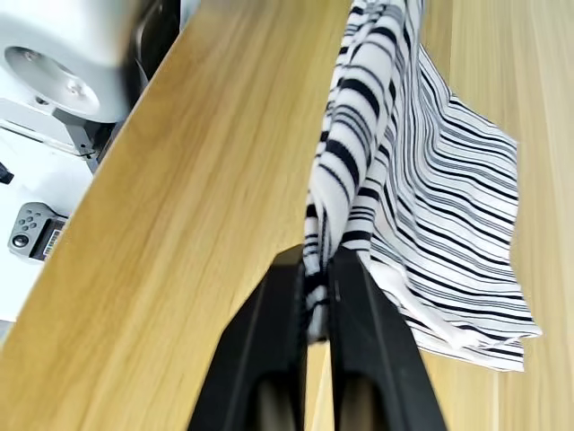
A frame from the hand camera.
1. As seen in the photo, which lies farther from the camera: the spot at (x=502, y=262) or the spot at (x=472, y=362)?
The spot at (x=502, y=262)
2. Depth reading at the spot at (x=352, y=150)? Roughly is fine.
0.09 m
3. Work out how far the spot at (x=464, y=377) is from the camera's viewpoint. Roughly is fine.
0.22 m
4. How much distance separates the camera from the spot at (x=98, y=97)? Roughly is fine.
0.20 m
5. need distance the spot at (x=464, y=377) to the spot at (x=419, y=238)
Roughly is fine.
0.12 m
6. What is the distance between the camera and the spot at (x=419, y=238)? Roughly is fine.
0.22 m
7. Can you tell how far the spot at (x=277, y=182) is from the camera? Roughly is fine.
0.20 m
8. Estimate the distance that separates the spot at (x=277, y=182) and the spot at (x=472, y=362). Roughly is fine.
0.22 m
